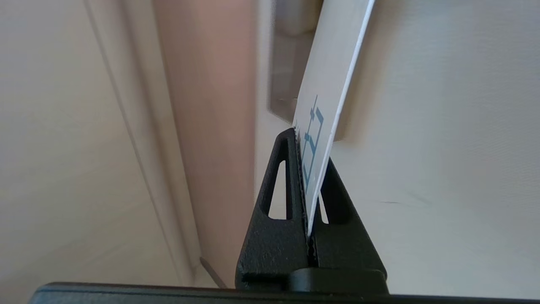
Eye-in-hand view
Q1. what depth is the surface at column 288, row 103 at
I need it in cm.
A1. 24.0

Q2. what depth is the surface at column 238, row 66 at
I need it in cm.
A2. 37.0

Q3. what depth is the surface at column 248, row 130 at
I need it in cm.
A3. 41.5

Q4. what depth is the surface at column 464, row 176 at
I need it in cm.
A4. 17.5

